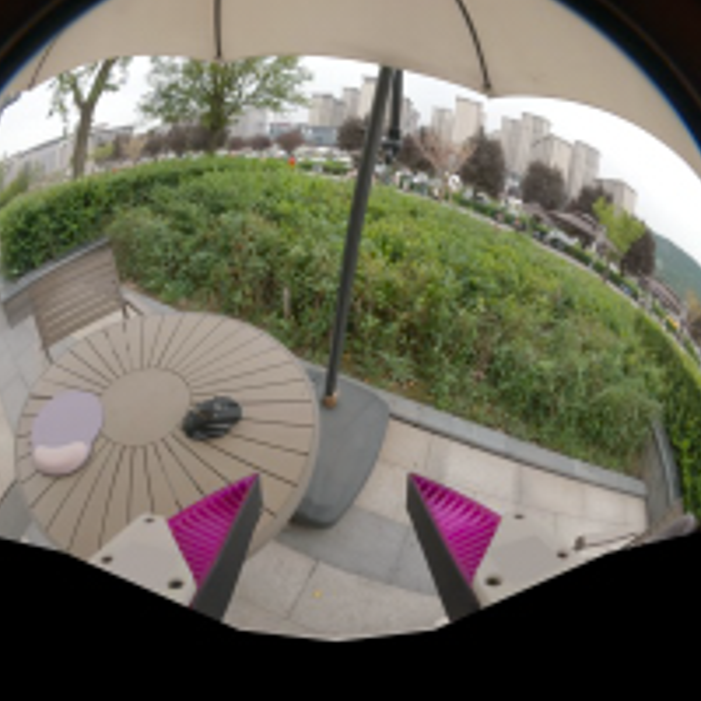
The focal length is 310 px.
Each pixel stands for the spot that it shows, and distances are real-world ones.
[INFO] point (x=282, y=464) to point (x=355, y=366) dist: 1.50 m
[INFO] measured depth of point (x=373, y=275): 1.84 m
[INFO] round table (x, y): (x=162, y=366)
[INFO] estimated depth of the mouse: 0.55 m
